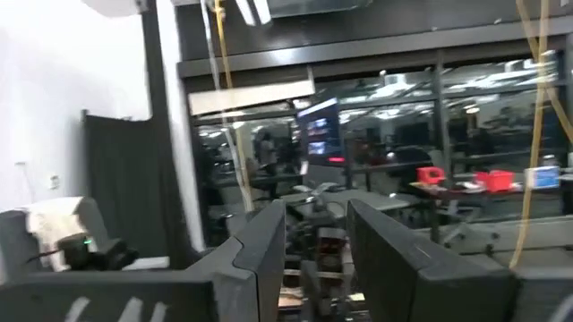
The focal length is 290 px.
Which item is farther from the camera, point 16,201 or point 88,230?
point 16,201

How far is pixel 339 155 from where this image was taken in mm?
1372

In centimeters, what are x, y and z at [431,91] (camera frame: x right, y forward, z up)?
(180.6, 373.6, 90.9)

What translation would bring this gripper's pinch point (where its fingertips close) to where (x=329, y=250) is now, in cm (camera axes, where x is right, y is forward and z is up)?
(6.6, 48.5, -16.4)

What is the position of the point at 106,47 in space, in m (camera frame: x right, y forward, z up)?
(-2.096, 3.241, 1.288)

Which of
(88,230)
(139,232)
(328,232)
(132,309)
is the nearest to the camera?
(132,309)

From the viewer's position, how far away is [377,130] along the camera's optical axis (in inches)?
153.51

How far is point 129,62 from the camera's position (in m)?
3.482

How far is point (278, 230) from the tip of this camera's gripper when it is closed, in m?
0.030

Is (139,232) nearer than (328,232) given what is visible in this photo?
No

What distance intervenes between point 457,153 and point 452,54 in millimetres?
1242

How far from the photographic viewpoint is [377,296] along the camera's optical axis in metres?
0.078

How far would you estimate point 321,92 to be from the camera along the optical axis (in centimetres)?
398.7

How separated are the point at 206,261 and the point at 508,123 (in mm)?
4442

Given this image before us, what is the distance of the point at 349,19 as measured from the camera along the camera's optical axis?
3.735 metres

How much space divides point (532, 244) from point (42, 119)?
5.345m

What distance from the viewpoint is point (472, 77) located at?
3615 millimetres

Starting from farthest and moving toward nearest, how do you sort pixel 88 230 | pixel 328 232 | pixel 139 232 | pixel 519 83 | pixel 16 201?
pixel 519 83, pixel 139 232, pixel 16 201, pixel 88 230, pixel 328 232

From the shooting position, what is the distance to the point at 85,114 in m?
2.865

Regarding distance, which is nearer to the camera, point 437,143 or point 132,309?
point 132,309

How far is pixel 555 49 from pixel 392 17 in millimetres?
1855

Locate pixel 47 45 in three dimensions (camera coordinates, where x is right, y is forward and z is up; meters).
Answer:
(-2.304, 2.691, 1.095)

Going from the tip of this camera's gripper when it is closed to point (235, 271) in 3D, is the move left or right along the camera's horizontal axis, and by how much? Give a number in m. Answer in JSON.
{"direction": "left", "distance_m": 0.022}

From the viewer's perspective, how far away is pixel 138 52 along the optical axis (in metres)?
3.613

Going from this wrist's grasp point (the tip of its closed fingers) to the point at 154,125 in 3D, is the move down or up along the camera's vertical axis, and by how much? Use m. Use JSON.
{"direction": "up", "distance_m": 0.107}

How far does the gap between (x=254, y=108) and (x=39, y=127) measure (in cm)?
228.1

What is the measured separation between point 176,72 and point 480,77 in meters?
3.981
